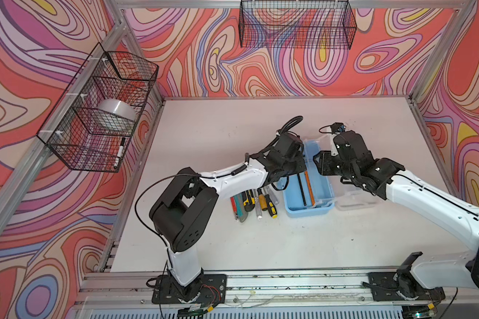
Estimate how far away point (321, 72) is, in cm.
118.3
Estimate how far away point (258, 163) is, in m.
0.650
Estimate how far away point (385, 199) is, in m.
0.582
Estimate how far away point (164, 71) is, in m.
1.161
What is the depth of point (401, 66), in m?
1.171
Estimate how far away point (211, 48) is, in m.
1.089
